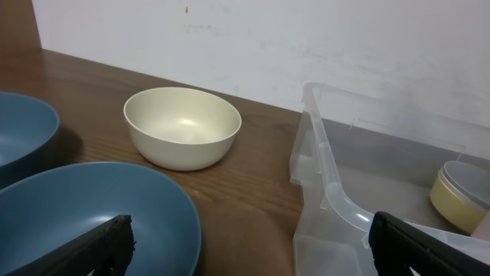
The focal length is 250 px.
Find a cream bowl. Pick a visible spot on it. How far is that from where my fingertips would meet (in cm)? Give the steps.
Where the fingertips would meet: pixel (244, 226), depth ≈ 9.5 cm
Cream bowl: pixel (182, 122), depth ≈ 44.6 cm
Forward = object depth - fingertip depth = 44.6 - 9.5 = 35.1 cm
Right of the fingertips ≈ -11.5 cm
Down from the fingertips ≈ -6.3 cm
Total distance = √(forward² + right² + down²) = √(35.1² + (-11.5)² + (-6.3)²) = 37.5 cm
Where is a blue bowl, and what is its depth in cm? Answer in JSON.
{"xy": [69, 198], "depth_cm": 24.0}
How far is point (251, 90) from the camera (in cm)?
61.5
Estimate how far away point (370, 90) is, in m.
0.578
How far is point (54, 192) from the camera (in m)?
0.231
